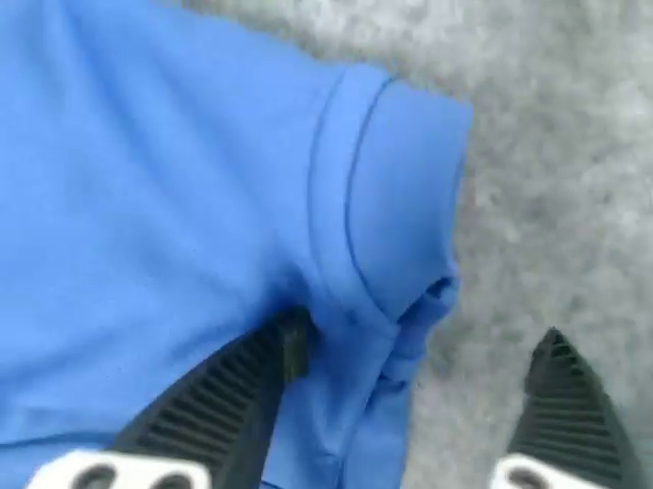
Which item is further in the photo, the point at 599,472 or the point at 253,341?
the point at 253,341

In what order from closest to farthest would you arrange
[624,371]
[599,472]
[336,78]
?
[599,472]
[336,78]
[624,371]

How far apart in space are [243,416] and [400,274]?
0.155ft

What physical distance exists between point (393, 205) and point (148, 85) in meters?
0.063

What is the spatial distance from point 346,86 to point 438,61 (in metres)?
0.027

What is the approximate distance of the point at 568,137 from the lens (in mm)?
117

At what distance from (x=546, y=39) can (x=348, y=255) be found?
0.237ft

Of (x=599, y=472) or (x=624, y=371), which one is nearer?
(x=599, y=472)

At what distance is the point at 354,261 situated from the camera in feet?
0.360

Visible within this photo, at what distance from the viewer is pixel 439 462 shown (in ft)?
0.412

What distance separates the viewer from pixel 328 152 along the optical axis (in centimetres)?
10.5

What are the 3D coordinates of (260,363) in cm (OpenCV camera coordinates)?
(-1.7, 2.7, 10.4)

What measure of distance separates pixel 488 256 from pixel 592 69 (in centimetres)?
5.3

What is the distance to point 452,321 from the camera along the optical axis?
121mm

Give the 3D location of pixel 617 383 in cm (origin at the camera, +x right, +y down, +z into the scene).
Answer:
(7.7, 3.8, 12.6)

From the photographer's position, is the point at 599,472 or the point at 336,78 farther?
the point at 336,78

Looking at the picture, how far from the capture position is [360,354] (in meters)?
0.114

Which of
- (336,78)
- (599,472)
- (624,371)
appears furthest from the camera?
(624,371)

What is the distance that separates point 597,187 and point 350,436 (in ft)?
0.295

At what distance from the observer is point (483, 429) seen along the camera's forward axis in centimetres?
12.5

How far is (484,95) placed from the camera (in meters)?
0.114

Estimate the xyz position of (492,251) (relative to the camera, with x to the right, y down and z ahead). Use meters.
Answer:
(0.040, 0.002, 0.119)

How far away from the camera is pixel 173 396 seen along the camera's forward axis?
0.292ft
